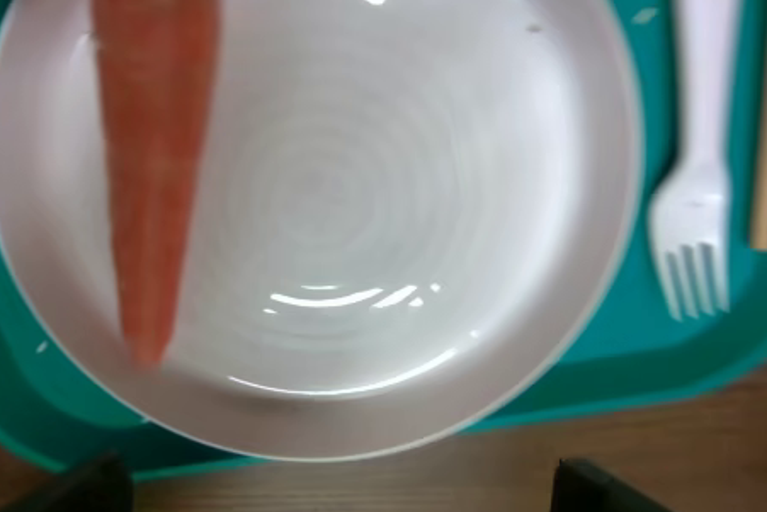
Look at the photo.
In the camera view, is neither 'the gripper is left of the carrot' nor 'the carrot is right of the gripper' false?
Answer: no
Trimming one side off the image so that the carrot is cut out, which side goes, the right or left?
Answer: left
